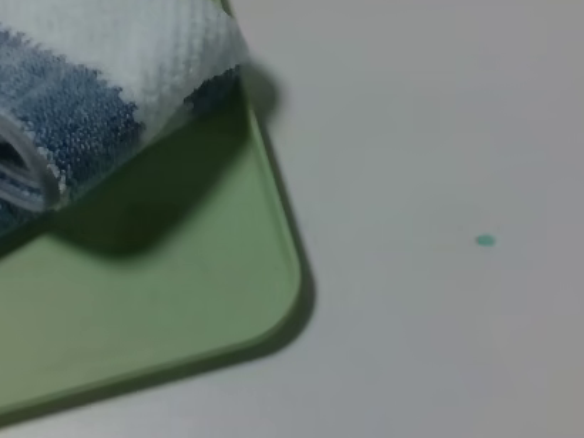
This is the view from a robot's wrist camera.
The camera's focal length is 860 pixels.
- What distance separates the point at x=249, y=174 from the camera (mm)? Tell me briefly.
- The range from the camera to the point at x=249, y=174 is 410 millimeters.
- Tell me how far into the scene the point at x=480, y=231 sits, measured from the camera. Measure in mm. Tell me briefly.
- Looking through the camera, the point at x=480, y=231 is about 388 millimeters away.
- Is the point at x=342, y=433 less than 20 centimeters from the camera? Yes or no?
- no
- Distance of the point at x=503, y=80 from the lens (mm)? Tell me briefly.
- The point at x=503, y=80 is at a depth of 430 millimeters.
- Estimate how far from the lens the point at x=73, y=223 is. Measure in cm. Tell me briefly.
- The point at x=73, y=223 appears at a camera distance of 40.1 centimeters.
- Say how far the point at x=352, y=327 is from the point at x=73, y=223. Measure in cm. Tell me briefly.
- The distance separating the point at x=352, y=327 and the point at x=73, y=223 is roughly 13.8 centimeters.
